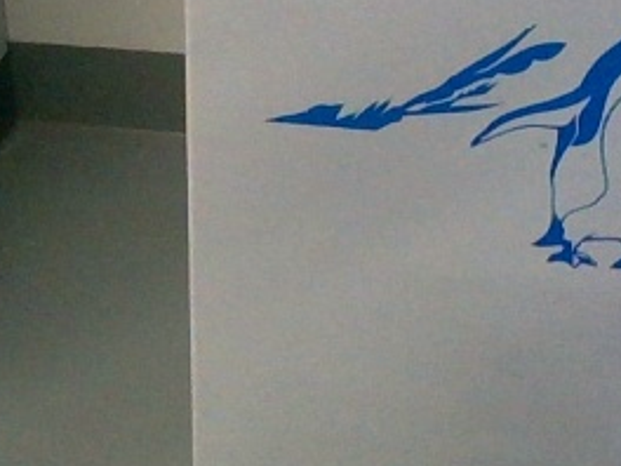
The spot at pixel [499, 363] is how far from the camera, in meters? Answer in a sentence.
The distance from the camera to the spot at pixel [499, 363] is 0.451 m.
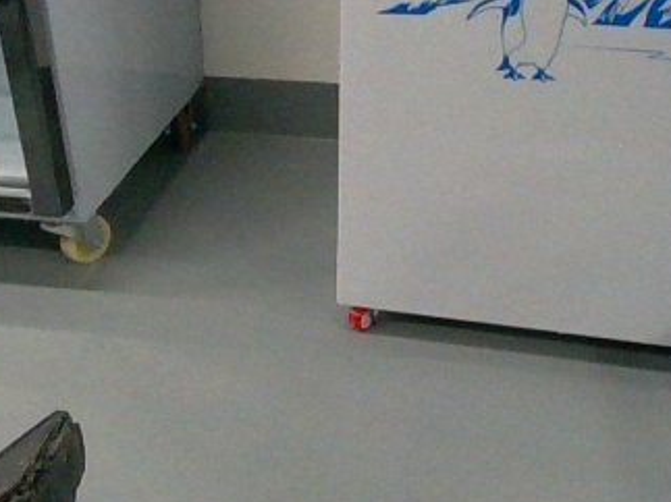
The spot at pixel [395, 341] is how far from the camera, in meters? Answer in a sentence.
The distance from the camera to the spot at pixel [395, 341] is 0.956 m.
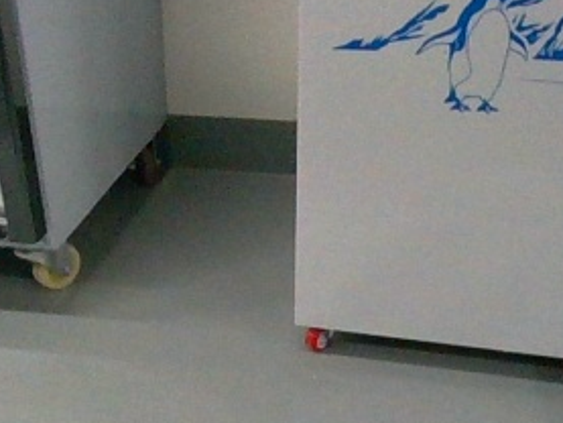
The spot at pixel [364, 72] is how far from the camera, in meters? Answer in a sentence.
The distance from the camera to the spot at pixel [364, 72] is 0.786 m.
